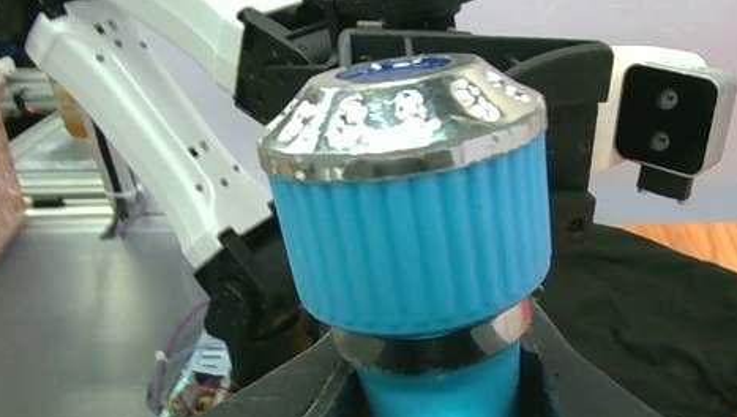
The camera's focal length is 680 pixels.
- Let me check the distance from the blue tap near (x=422, y=240) to point (x=384, y=172). In meters, please. Roughly is fine.
- Just about 0.01m.
- the blue tap near (x=422, y=240) or point (x=242, y=135) nearer to camera
- Looks like the blue tap near (x=422, y=240).
- Please give distance of point (x=469, y=179) from point (x=242, y=135). In meters, please. Roughly is fine.
- I'd say 0.75m.
